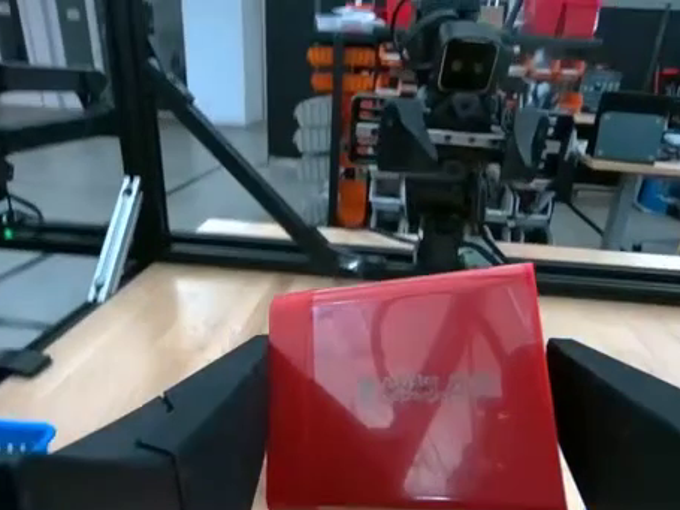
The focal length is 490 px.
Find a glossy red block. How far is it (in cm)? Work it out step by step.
Pixel: (414, 428)
Edge pixels: (271, 393), (549, 393)
Apparent size = 549 - 271 = 278 px
Physical size ≈ 5.1 cm
Distance from the camera = focal length · physical size / apparent size = 490 · 5.1 / 278 = 9.0 cm
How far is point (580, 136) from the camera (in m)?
2.07
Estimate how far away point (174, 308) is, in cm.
50.0
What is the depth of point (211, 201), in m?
3.31
